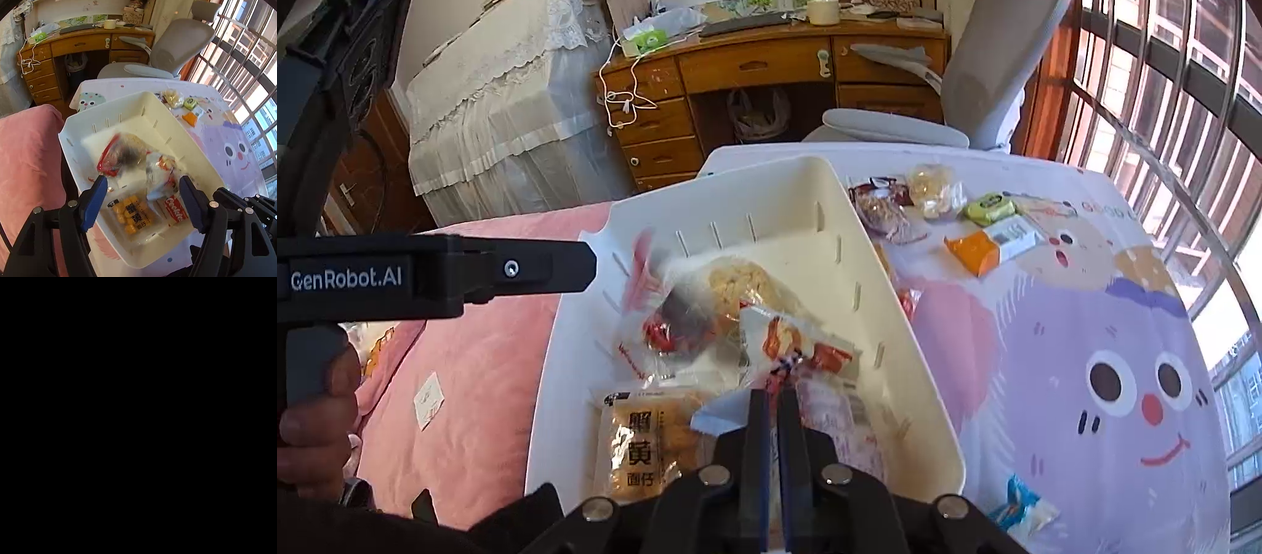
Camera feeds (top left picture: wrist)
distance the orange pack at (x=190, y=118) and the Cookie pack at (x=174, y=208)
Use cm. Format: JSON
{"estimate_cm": 29.3}

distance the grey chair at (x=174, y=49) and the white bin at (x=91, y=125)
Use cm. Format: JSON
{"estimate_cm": 69.7}

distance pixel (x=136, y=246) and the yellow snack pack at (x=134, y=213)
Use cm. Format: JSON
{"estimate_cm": 9.2}

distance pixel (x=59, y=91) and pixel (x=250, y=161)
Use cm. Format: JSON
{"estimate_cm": 153.0}

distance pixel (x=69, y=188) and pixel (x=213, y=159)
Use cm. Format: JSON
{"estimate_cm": 68.7}

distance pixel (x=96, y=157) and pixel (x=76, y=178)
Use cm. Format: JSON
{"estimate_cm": 11.2}

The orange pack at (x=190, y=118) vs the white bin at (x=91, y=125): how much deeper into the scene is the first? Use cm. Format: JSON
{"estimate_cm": 9.6}

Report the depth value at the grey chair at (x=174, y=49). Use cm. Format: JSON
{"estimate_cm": 64.7}

